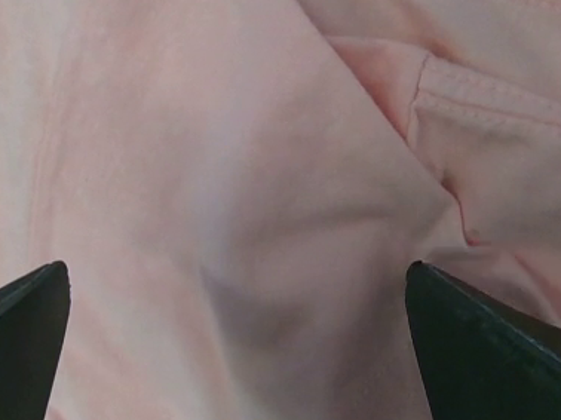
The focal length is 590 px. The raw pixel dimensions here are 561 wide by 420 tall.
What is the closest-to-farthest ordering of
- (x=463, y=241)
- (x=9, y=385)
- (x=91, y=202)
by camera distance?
(x=9, y=385), (x=463, y=241), (x=91, y=202)

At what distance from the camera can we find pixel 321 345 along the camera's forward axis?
16.3cm

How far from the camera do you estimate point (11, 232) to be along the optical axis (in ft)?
0.713

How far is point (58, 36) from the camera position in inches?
7.54

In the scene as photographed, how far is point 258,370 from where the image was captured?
17.0 cm

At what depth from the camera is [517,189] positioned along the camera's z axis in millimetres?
137

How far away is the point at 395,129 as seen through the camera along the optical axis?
0.476ft

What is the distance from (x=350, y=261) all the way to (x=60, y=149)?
4.37 inches

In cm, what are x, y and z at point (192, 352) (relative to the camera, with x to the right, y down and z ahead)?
(-2.8, 4.4, 18.1)

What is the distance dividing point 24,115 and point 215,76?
8.4 centimetres

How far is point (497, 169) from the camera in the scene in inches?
5.44

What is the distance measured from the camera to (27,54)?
0.199m

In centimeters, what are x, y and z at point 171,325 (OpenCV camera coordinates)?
(-3.5, 3.7, 18.4)

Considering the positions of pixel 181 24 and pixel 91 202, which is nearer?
pixel 181 24

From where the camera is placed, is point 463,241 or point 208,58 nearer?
point 463,241

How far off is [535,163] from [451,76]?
2.7 centimetres

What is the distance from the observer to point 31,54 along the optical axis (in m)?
0.198

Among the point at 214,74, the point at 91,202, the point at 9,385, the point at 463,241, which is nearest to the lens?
the point at 9,385

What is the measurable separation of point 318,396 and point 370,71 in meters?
0.090

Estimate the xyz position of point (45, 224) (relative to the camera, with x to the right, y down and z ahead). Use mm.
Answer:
(-86, 5, 207)

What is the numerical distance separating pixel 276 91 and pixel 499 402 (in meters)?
0.094

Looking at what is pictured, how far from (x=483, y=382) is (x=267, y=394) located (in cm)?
8.0

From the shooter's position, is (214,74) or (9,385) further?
(214,74)
